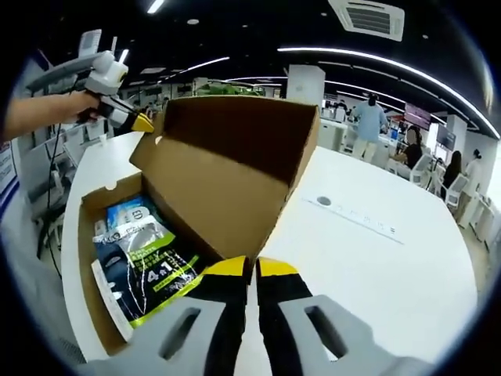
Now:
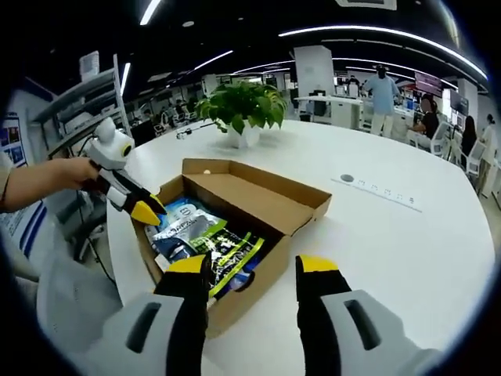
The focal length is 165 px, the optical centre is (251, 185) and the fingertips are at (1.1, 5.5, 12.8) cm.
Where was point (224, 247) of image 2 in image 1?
[164, 268]
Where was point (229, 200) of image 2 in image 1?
[180, 211]
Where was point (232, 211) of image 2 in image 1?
[181, 226]
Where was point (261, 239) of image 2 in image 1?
[206, 268]
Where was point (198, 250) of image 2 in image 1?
[136, 264]
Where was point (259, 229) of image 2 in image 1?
[206, 256]
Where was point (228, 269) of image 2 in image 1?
[164, 297]
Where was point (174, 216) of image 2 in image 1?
[124, 218]
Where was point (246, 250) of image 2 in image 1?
[189, 278]
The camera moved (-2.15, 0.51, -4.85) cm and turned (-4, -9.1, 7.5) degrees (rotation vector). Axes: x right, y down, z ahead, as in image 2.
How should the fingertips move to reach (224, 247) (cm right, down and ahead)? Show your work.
Match in image 1: (164, 268)
Lens distortion: too large to triangulate
Depth by eye ≈ 21.9 cm
Right of the camera ≈ -3.8 cm
Down from the camera ≈ 8.8 cm
From the fingertips = (right, down, depth) - fingertips = (-3.8, 8.8, 21.9) - (1.1, 5.5, 12.8) = (-4.9, 3.3, 9.1) cm
If I closed now, would that point be between the fingertips? no
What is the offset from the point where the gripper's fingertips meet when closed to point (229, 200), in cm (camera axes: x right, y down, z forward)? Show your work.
Match in image 1: (180, 211)
Lens distortion: too large to triangulate
Depth by eye ≈ 26.8 cm
Right of the camera = (x - centre x) · depth / focal length = (229 - 251) · 26.8 / 165 = -3.6 cm
Down from the camera = (y - centre y) · depth / focal length = (200 - 185) · 26.8 / 165 = 2.4 cm
From the fingertips = (right, down, depth) - fingertips = (-3.6, 2.4, 26.8) - (1.1, 5.5, 12.8) = (-4.7, -3.1, 14.0) cm
If I closed now, would that point be between the fingertips? no
